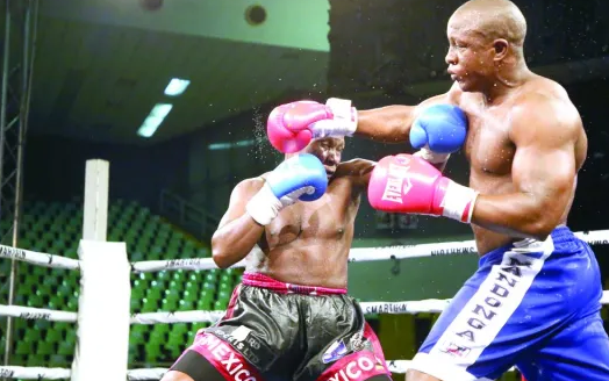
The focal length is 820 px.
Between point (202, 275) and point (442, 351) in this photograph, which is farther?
point (202, 275)

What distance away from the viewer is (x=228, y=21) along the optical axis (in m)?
10.0

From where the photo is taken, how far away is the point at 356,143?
8.85m

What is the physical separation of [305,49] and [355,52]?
1862 mm

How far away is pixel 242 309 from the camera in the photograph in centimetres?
224

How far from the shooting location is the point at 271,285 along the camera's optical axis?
7.41 ft

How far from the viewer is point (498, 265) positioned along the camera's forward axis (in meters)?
1.80

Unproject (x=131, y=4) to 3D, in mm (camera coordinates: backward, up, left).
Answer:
(-9627, 2181, 2017)

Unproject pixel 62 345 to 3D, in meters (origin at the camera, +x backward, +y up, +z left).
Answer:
(-7.63, -1.43, 2.24)

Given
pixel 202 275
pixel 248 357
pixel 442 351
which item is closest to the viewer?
pixel 442 351

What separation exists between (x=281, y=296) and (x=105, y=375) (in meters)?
0.91

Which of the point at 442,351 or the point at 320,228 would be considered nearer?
the point at 442,351

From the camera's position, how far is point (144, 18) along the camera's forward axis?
31.6ft

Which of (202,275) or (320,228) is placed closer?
(320,228)

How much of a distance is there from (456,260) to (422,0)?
2.74m

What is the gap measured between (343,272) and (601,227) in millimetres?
6439

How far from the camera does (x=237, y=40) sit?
10.0 m

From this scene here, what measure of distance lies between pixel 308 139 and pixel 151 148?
435 inches

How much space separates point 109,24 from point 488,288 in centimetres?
842

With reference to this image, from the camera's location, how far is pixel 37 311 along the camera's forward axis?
2.92 meters

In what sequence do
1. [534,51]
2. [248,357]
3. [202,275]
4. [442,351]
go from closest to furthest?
[442,351] < [248,357] < [534,51] < [202,275]

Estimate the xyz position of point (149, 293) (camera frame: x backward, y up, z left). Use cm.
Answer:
(-864, -108, 163)

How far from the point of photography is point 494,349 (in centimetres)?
172
